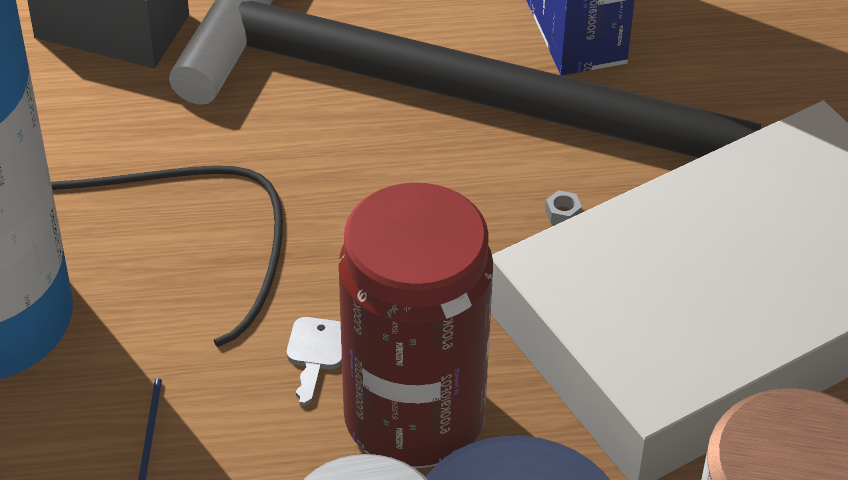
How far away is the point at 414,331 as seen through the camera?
82.9 centimetres

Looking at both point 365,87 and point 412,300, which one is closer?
point 412,300

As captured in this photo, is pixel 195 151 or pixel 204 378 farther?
pixel 195 151

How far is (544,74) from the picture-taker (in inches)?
41.16

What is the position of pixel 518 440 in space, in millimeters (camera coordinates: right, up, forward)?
(42, -90, 895)

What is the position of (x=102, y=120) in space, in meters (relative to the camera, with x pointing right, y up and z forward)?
(-0.170, 0.063, 1.055)

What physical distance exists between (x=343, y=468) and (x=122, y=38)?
0.375 meters

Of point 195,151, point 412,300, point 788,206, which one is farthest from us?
point 195,151

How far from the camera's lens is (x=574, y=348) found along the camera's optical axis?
905 millimetres

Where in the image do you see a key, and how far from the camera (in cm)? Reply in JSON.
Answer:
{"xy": [314, 351], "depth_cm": 94.9}

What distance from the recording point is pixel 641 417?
2.887ft

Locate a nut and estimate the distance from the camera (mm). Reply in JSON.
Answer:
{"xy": [562, 202], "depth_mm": 1015}

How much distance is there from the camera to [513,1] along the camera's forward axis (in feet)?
3.677

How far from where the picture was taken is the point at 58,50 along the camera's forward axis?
1.091 m

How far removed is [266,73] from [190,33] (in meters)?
0.054

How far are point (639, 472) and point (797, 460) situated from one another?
0.404 ft

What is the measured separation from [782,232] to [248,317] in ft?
0.850

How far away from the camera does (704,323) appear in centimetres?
91.6

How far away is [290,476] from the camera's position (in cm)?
90.6
